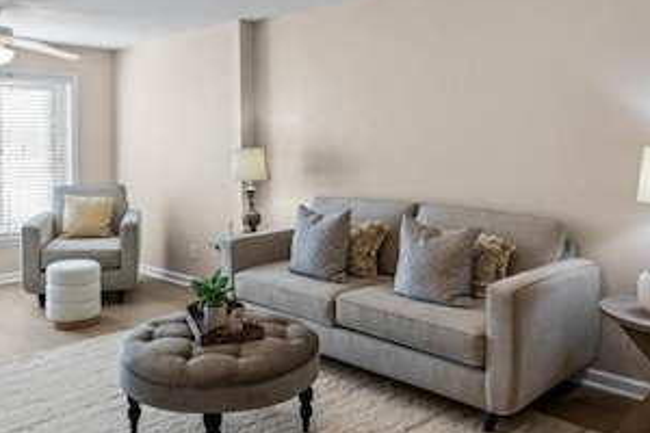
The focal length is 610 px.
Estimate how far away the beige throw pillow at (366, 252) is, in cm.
376.8
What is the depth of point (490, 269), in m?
3.20
